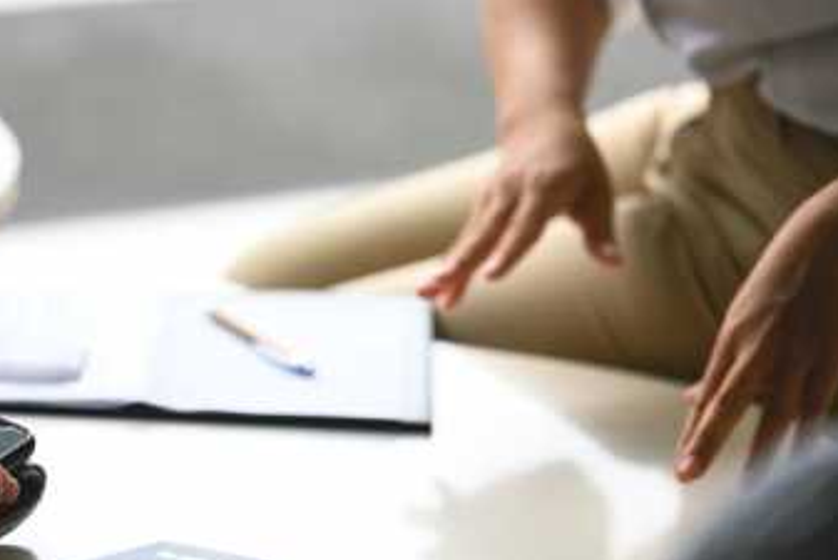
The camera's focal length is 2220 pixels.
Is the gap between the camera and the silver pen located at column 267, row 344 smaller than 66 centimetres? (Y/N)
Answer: N
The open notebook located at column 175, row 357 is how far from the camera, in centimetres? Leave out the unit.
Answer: 149.0
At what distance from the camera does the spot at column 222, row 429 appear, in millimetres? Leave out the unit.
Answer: 1407
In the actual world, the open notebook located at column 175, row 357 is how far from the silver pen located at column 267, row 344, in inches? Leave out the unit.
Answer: 2.6
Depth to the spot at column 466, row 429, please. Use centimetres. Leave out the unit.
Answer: 143.3
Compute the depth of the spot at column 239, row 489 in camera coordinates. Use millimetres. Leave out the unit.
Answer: 1334
